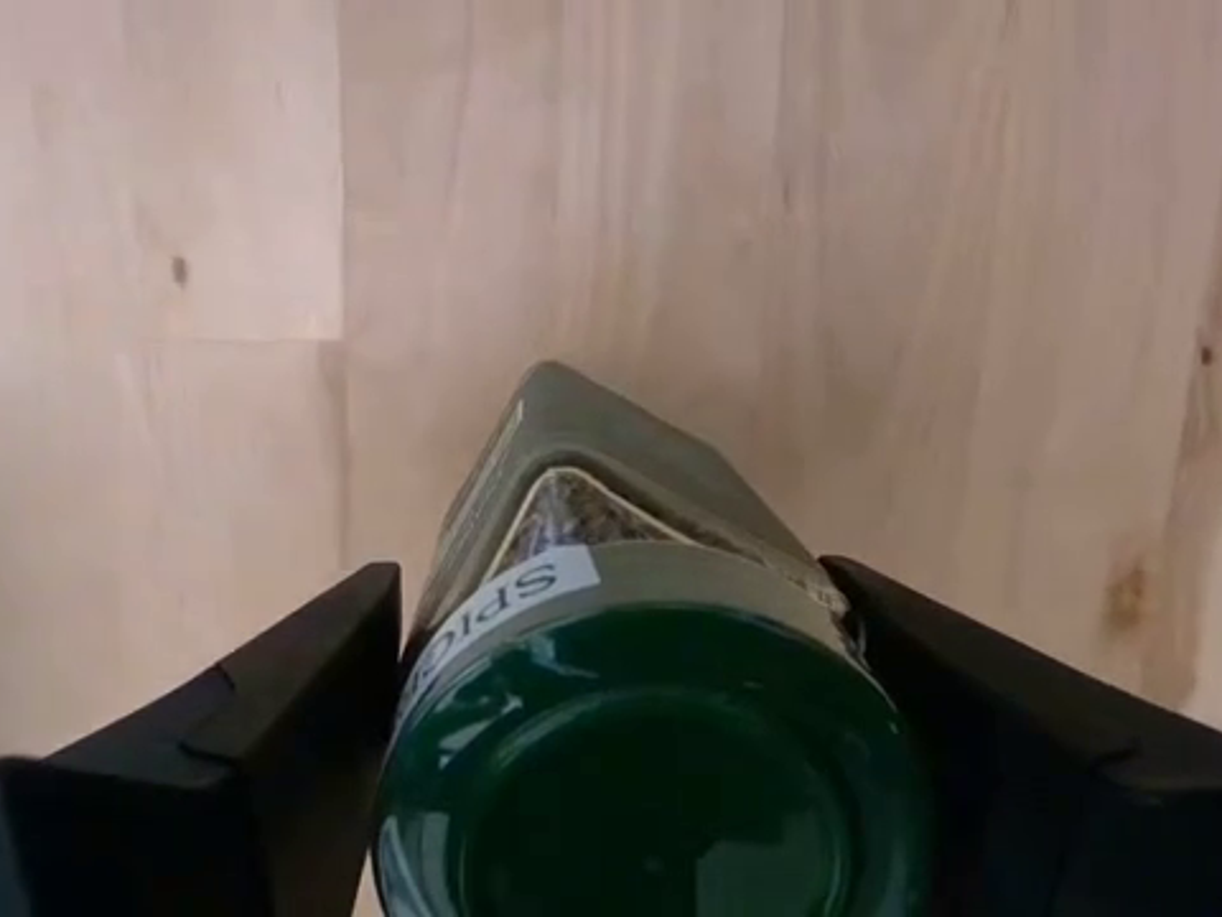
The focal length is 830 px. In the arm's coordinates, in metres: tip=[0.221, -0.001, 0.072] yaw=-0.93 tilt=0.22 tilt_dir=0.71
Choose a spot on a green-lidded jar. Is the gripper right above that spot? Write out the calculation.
Green-lidded jar: pixel (635, 689)
Going straight down, the gripper lands at: (601, 612)
Error right in the image ≈ -0.001 m
Error up in the image ≈ 0.008 m, ignoring height (the point only appears below the landing spot because of the viewpoint)
Image right, in the arm's axes = (cos(yaw), sin(yaw)) = (cos(-0.93), sin(-0.93)) = (0.598, -0.802)
Image up, in the arm's axes = (-sin(yaw), cos(yaw)) = (0.802, 0.598)
Move = error right * image right + error up * image up = -0.001 * (0.598, -0.802) + 0.008 * (0.802, 0.598) = (0.006, 0.006) m
Target = tip + move = (0.221, -0.001) + (0.006, 0.006) = (0.227, 0.005) m
Length of the move = sqrt(0.006^2 + 0.006^2) = 0.008 m
Lined up (within 0.02 m)? 0.008 < 0.02, so yes
